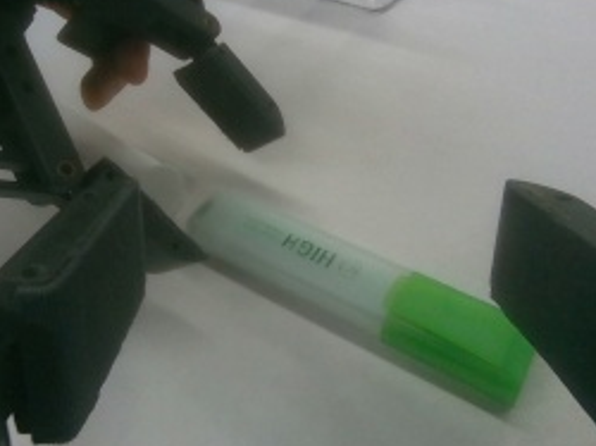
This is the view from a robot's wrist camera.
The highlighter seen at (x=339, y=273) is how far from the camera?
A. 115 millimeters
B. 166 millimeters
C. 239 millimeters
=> B
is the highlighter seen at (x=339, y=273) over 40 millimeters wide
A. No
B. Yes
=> A
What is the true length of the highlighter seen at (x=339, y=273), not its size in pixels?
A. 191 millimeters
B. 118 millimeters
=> B
